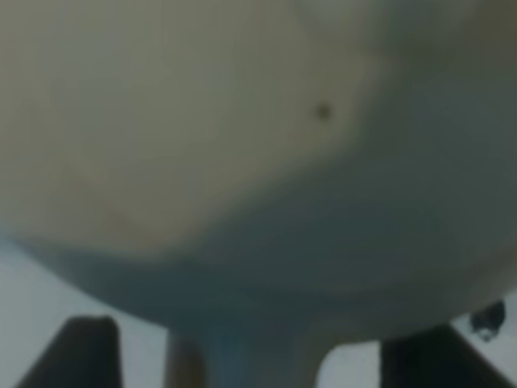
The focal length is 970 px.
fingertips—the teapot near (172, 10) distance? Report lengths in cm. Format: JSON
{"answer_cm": 5}
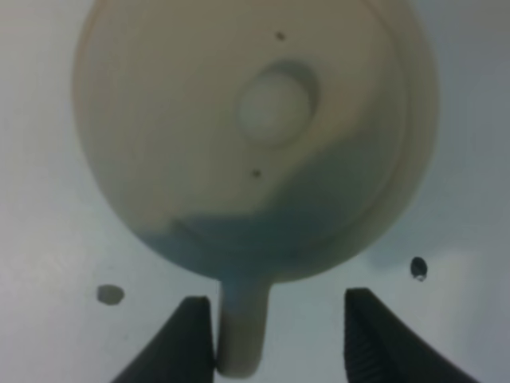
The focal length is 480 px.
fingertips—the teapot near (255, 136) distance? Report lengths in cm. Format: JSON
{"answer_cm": 6}
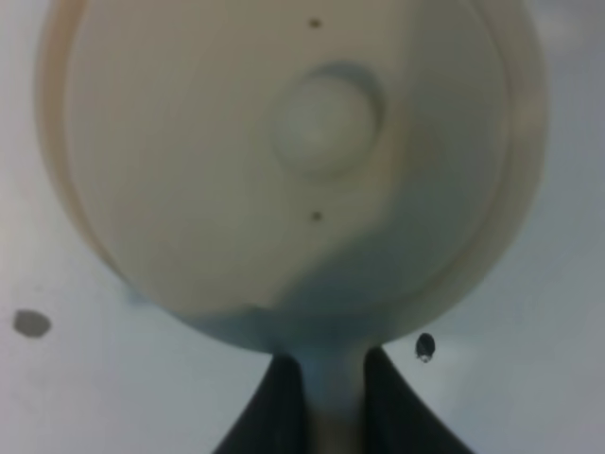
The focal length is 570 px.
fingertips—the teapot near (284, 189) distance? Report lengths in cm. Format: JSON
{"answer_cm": 5}
